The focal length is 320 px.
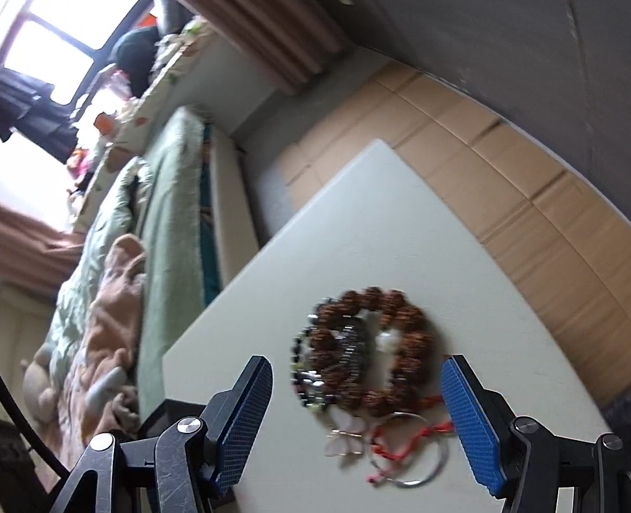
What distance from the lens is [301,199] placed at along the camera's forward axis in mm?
1161

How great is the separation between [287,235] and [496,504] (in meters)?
0.310

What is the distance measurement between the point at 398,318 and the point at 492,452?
147 millimetres

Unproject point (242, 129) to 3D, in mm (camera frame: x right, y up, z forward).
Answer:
(-431, 727, 1710)

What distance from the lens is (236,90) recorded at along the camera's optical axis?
1551mm

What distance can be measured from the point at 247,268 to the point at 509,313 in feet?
0.955

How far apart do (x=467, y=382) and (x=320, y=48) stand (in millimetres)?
1731

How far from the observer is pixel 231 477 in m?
0.068

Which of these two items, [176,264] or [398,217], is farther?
[176,264]

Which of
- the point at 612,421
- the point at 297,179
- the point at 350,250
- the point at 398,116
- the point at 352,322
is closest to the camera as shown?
the point at 352,322

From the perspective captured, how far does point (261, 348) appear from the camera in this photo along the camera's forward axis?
0.309 meters

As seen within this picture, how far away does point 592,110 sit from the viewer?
0.351 meters

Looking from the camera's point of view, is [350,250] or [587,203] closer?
[350,250]

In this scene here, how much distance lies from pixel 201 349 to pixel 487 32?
77.1 cm

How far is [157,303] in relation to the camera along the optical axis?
0.566 m

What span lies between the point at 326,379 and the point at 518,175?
693 mm

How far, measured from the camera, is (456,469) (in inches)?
5.83

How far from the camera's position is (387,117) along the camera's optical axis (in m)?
1.039

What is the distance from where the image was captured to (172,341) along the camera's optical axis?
506 millimetres

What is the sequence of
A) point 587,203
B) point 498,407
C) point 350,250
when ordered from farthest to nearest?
point 587,203 → point 350,250 → point 498,407

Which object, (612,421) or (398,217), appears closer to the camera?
(398,217)

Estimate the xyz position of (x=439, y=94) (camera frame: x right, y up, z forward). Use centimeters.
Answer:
(39.6, 55.2, 91.8)

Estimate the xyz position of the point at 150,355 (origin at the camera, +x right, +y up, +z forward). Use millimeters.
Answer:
(-300, -168, 499)
